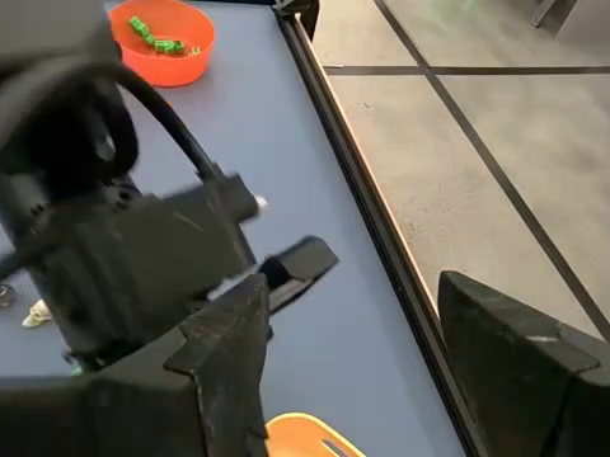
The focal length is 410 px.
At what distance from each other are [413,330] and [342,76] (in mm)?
1719

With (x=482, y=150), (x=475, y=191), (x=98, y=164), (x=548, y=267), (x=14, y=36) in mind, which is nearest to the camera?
(x=14, y=36)

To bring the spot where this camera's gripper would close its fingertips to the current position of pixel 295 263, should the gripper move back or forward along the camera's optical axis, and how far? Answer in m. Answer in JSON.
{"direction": "forward", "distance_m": 0.087}

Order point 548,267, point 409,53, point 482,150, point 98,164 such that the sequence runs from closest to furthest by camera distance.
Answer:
1. point 98,164
2. point 548,267
3. point 482,150
4. point 409,53

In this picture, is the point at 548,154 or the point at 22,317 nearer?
the point at 22,317

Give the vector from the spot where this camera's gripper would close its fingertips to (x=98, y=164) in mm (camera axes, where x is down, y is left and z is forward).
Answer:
(-44, 97, 62)

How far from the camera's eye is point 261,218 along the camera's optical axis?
404mm

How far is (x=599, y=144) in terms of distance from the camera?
2.045m

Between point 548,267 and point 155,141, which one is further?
point 548,267

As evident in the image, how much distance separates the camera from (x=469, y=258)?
146.5cm

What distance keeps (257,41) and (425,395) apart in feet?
1.579

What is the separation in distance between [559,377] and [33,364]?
0.336 m

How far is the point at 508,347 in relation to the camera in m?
0.074

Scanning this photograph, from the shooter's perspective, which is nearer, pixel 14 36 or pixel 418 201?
pixel 14 36

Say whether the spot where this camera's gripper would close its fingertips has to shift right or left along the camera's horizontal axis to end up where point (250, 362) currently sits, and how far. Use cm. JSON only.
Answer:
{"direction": "left", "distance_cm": 2.4}

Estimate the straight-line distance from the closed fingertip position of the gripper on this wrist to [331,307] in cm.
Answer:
26.4

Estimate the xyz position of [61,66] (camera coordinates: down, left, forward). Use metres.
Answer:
(-0.048, 0.072, 0.122)

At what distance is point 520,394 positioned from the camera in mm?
72

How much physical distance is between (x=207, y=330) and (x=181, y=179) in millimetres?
360

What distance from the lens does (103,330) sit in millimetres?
148

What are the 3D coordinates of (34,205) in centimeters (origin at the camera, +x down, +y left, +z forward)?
(-0.9, 10.2, 15.8)

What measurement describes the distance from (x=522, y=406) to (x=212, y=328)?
0.183 ft

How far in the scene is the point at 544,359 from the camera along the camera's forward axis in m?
0.065

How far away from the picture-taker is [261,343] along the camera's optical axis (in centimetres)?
9.5

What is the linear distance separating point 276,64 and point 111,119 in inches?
16.64

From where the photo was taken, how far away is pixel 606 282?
1.542m

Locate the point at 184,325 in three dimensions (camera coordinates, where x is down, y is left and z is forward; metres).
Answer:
(0.018, 0.022, 0.076)
